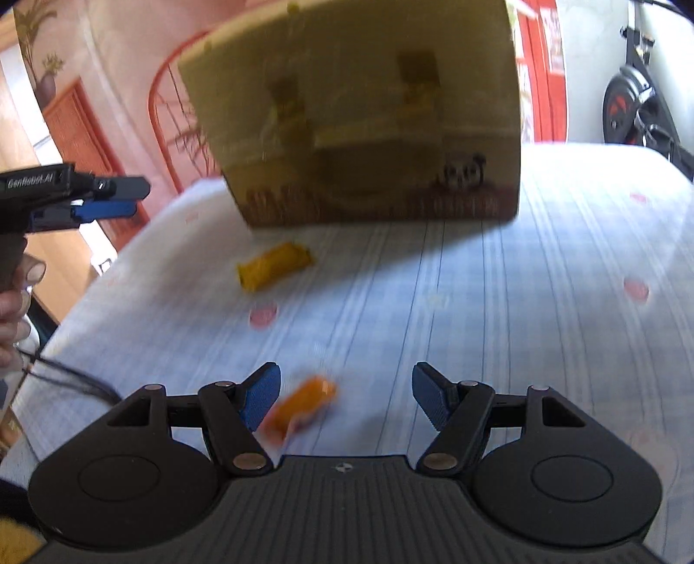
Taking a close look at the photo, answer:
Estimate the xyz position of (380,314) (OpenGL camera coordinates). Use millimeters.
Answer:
(25, -17, -225)

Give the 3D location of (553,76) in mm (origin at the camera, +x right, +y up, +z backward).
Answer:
(428, 436, -450)

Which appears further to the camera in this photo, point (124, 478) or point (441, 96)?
point (441, 96)

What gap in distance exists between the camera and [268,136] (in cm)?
26.7

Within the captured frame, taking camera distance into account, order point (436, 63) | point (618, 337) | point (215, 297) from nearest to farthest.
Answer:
point (618, 337) → point (436, 63) → point (215, 297)

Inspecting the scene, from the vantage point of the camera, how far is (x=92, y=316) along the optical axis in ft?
1.14

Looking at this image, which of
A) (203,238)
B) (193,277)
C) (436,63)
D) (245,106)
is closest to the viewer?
(436,63)

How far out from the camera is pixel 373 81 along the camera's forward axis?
206mm

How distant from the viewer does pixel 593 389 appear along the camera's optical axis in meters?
0.13

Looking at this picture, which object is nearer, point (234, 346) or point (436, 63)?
point (436, 63)

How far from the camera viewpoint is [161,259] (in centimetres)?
39.5

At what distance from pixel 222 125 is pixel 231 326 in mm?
192

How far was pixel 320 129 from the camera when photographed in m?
0.25

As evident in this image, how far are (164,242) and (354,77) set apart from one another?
0.37 meters

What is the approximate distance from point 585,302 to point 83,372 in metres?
0.47

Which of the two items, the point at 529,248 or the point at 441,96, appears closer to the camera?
the point at 441,96

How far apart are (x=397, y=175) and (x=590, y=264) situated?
176 mm

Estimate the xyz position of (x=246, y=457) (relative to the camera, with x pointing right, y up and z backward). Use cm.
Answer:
(-2.0, -3.4, -5.8)

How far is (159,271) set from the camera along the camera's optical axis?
368 mm

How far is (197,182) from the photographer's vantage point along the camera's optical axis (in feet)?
2.08

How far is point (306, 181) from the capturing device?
0.29m

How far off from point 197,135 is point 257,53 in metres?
0.47

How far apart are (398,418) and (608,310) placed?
0.519 feet
